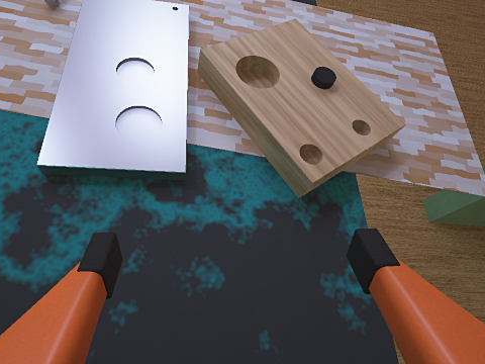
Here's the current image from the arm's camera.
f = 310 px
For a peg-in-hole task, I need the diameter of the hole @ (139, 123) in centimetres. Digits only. 3.8
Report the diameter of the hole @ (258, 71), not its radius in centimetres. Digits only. 4.2
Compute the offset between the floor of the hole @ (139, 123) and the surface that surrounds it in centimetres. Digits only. 0.3
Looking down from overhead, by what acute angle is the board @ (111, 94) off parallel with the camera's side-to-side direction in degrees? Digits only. 86
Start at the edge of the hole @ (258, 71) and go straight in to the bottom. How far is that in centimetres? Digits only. 1.8
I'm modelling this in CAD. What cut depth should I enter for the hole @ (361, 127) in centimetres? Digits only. 1.0
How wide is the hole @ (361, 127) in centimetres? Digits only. 1.8
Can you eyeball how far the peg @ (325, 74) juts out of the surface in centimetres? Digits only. 0.8
